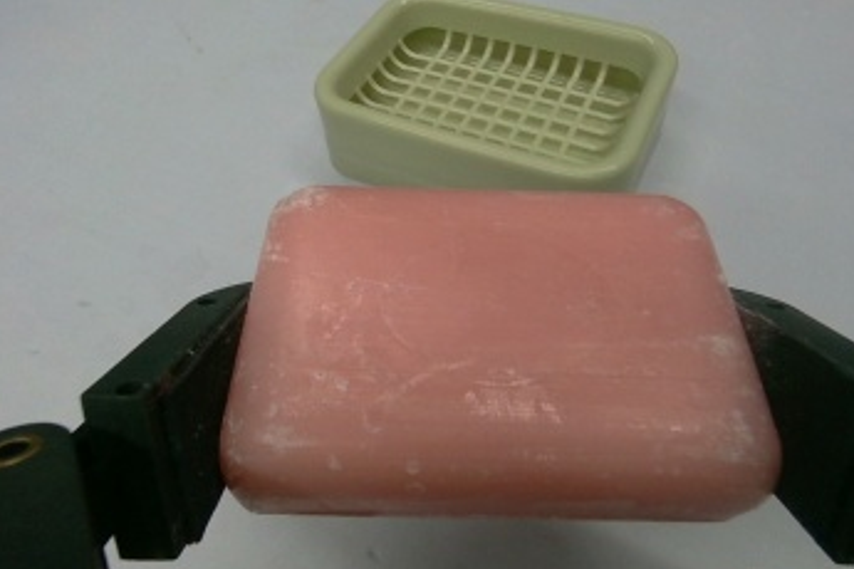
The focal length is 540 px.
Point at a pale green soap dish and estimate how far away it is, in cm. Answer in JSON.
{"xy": [496, 97], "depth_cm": 21.9}
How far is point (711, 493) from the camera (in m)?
0.068
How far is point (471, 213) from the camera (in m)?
0.088
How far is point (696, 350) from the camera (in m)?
0.075
